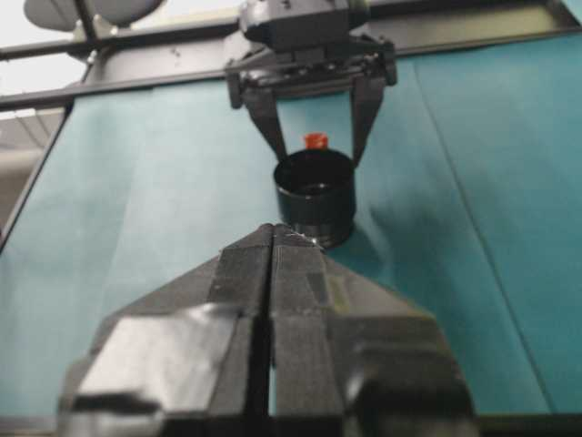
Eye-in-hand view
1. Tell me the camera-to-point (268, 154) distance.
Roughly 25.6 inches from the viewpoint.
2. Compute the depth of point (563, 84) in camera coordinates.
27.7 inches.
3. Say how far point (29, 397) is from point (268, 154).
It's about 14.0 inches.
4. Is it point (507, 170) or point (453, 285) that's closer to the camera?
The nearer one is point (453, 285).
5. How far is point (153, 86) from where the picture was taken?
32.4 inches from the camera.
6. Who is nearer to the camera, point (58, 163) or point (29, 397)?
Should be point (29, 397).
